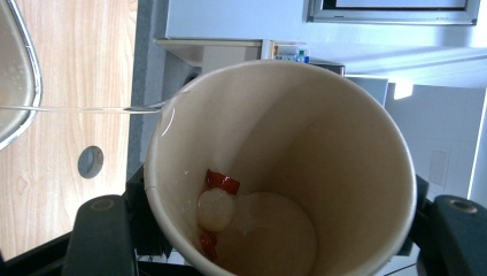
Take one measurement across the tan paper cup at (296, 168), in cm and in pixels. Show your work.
Physical span ≈ 7.5 cm
Edge pixels: (145, 167), (412, 169)
Span in pixels = √((412 − 145)² + (169 − 167)²) = 267 px
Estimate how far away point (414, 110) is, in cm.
212.7
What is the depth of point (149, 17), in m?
1.460
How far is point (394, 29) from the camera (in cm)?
133.9
